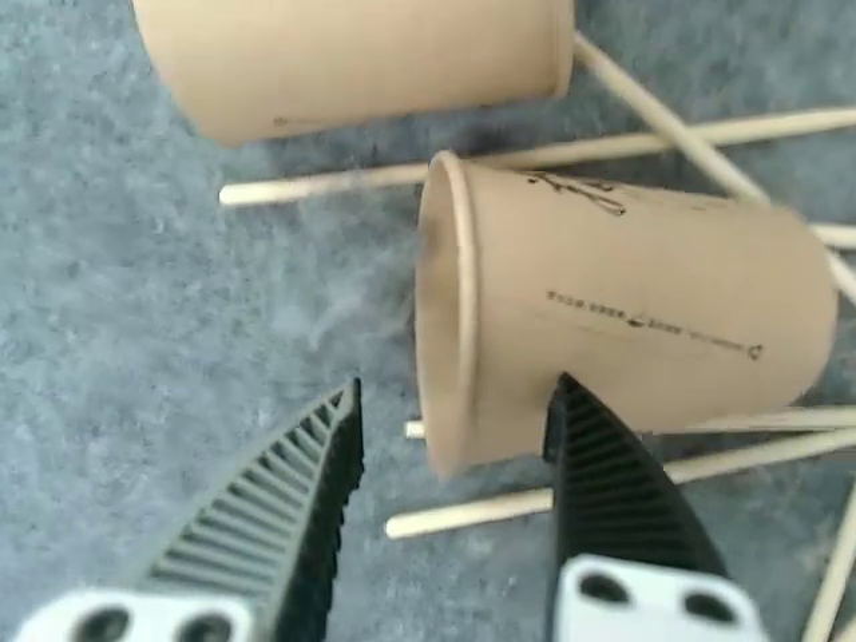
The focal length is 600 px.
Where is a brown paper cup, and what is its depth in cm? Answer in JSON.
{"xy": [688, 306], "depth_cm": 13.1}
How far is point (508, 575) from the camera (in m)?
0.188
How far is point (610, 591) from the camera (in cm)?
7.7
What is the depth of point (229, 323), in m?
0.181
